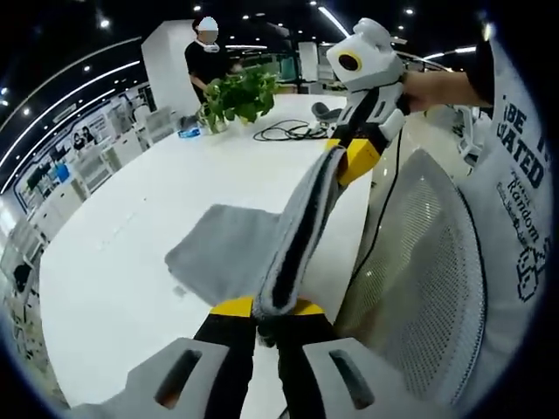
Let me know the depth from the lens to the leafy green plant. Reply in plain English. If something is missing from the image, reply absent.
61.7 centimeters or so.
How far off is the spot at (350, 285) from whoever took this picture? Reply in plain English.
That's 25.4 centimeters.
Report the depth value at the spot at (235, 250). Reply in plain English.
Roughly 31.5 centimeters from the viewpoint.
